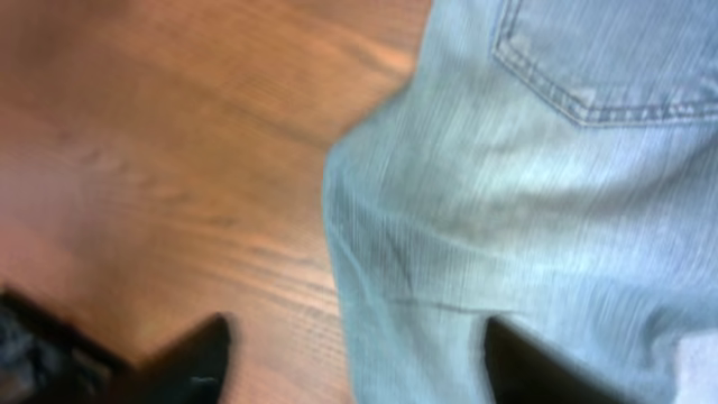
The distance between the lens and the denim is 9 inches.
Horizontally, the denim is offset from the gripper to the right.
